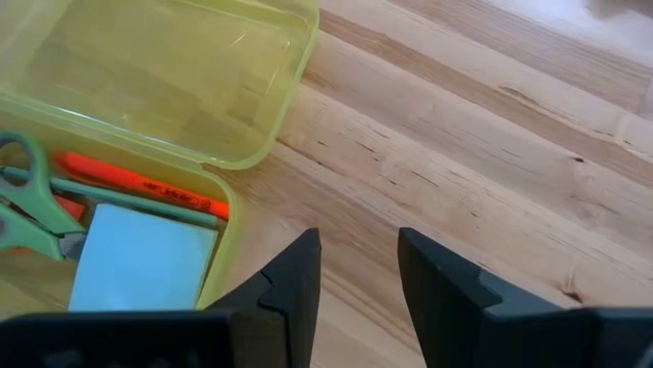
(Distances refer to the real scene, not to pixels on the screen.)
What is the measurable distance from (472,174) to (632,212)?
0.105 m

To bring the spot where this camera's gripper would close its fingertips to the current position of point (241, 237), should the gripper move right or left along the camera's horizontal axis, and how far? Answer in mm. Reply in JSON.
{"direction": "left", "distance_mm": 74}

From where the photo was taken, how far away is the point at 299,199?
0.743ft

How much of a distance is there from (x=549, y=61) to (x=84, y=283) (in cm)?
34.6

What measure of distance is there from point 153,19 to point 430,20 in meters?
0.213

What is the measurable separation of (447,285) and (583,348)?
0.032m

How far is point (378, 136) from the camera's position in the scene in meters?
0.231

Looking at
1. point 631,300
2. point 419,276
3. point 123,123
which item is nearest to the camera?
point 419,276

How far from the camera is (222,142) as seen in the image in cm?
23.6

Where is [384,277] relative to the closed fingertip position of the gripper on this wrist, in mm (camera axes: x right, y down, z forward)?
(22, 42, 106)

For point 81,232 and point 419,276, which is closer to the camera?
point 419,276

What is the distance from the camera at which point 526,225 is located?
217 millimetres

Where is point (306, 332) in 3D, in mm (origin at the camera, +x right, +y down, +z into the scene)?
(-7, 35, 78)

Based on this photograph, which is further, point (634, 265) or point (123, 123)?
point (123, 123)

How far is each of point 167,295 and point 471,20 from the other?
0.283m

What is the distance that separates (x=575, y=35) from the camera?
0.237 metres

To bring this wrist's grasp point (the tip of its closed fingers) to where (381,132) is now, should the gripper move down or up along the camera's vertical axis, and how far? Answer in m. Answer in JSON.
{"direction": "up", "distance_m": 0.055}

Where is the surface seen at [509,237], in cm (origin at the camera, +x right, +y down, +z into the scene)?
(11.5, 3.5, 21.6)

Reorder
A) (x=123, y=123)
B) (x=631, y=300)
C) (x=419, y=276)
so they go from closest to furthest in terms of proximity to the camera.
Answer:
(x=419, y=276) → (x=631, y=300) → (x=123, y=123)

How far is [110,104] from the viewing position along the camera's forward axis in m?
0.245

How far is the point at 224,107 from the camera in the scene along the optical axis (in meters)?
0.241

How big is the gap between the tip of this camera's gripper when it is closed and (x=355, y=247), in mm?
113

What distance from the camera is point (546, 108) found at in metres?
0.229

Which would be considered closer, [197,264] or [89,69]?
[197,264]

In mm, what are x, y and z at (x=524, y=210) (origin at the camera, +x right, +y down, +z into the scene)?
(127, 17, 218)

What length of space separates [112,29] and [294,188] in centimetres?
19.4

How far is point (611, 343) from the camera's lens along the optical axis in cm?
3.6
